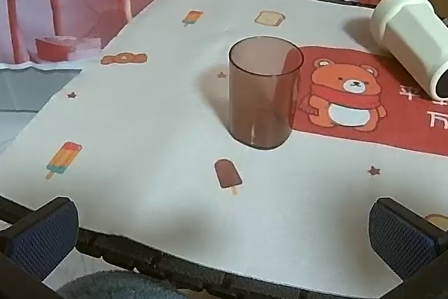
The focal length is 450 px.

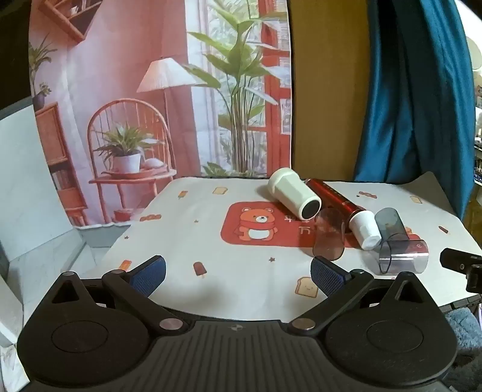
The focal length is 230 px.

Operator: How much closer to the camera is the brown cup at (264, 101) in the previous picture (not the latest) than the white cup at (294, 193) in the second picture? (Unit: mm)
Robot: 113 millimeters
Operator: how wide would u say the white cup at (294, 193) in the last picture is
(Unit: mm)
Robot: about 74 millimeters
